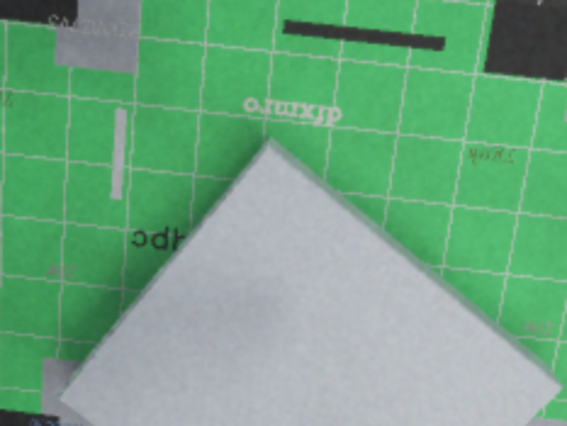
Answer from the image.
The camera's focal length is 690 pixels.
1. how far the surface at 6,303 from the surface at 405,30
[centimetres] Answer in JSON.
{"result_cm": 19.1}
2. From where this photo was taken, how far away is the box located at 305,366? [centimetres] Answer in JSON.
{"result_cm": 26.1}
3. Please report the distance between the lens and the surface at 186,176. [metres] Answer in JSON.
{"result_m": 0.264}
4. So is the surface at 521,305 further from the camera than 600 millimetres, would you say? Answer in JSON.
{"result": false}
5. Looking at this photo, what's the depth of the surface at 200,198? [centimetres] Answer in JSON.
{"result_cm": 26.6}
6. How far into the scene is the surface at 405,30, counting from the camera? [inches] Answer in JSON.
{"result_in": 9.7}
